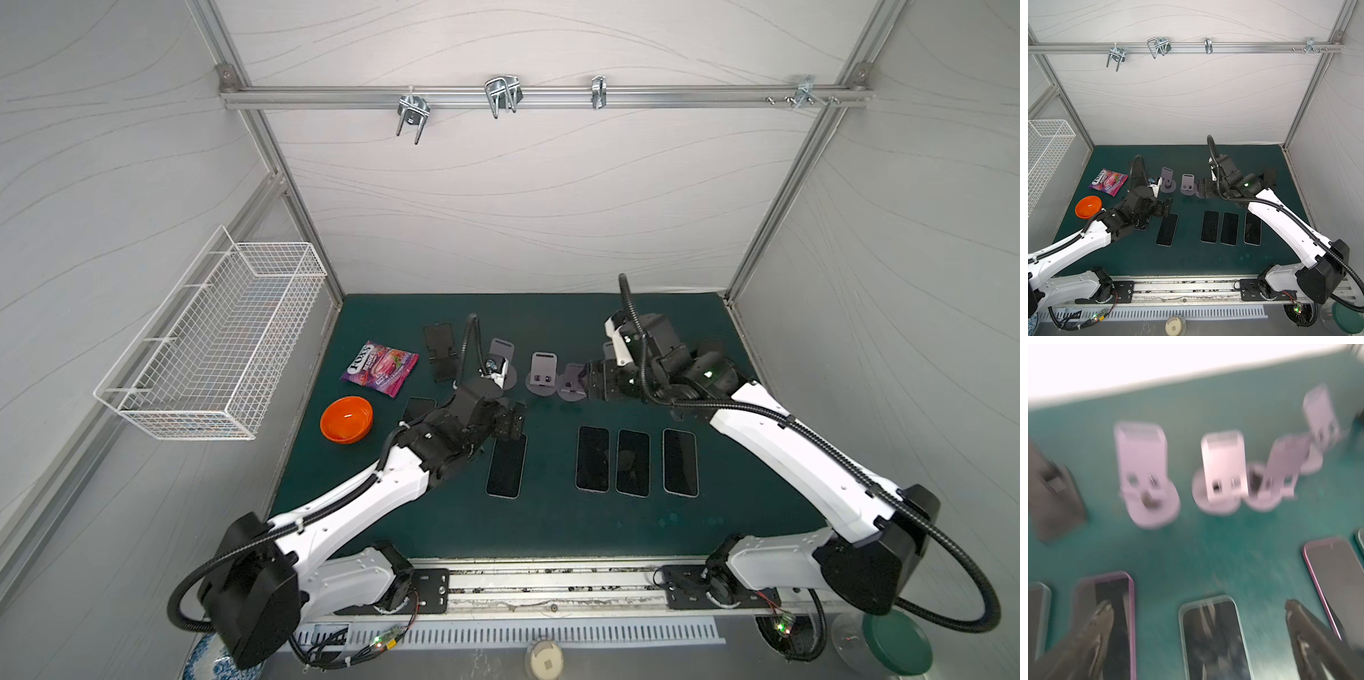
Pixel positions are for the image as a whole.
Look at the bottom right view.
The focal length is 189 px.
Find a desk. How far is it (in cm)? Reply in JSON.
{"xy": [1223, 553], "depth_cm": 27.7}
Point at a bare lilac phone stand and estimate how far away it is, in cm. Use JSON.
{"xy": [1146, 475], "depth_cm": 24.2}
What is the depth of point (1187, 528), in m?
0.292
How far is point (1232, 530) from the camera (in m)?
0.292
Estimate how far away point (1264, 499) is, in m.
0.318
